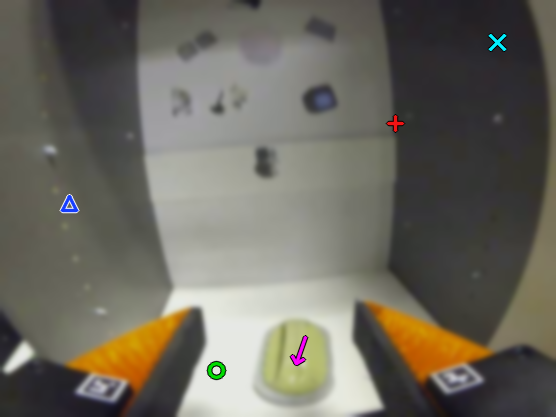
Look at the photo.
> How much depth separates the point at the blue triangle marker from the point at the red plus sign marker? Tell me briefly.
Close to 185 mm.
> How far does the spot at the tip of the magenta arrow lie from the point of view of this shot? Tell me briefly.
The spot at the tip of the magenta arrow sits about 246 mm away.
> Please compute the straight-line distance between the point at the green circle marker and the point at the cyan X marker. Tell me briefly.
Just about 432 mm.
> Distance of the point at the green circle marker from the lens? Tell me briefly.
Looks like 280 mm.
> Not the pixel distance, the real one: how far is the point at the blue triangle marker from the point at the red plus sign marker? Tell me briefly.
Roughly 403 mm.
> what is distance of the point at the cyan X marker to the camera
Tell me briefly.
Close to 169 mm.
